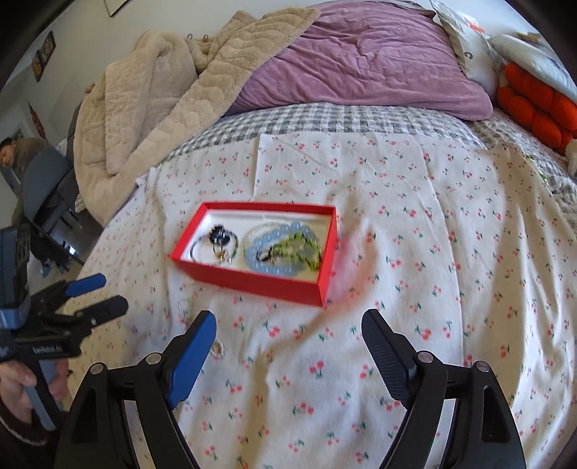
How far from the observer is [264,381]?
0.614 ft

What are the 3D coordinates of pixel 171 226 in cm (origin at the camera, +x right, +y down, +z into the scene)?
(-19.4, -4.6, 32.7)

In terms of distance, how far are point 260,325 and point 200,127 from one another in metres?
0.54

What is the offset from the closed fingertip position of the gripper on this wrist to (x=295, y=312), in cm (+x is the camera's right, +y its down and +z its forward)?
(0.5, 2.4, 9.6)

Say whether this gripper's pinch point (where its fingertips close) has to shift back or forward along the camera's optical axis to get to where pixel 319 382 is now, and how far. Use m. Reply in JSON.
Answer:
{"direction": "forward", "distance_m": 0.046}

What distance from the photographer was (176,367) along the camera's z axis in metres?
0.07

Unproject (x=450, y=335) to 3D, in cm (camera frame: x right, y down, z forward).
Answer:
(16.1, 8.1, 16.8)

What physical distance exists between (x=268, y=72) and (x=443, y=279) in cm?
62.3

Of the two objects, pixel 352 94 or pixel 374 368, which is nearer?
pixel 374 368

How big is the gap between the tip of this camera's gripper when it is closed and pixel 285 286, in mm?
76

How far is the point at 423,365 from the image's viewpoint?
0.06 metres

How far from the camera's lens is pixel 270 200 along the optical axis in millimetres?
324

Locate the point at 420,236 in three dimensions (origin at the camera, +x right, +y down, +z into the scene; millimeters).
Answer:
(158, -21, 235)

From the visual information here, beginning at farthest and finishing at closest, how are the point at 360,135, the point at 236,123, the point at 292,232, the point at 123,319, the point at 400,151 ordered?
the point at 236,123, the point at 360,135, the point at 400,151, the point at 123,319, the point at 292,232

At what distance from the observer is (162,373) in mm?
63

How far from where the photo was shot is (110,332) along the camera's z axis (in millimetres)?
252

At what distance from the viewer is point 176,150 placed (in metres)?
0.49

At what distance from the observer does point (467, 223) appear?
0.22 meters

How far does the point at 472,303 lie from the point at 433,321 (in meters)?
0.06

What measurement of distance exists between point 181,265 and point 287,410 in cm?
19.6

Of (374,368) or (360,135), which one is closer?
(374,368)

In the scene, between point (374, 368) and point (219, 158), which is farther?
point (219, 158)

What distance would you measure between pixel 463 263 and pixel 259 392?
262 millimetres

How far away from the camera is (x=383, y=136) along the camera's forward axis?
0.33m

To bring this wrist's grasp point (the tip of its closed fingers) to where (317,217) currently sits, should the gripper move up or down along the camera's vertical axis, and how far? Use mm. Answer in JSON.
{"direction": "up", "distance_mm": 77}

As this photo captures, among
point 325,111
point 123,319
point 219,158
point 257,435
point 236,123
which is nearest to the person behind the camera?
point 257,435

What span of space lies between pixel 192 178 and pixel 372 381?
0.45 meters
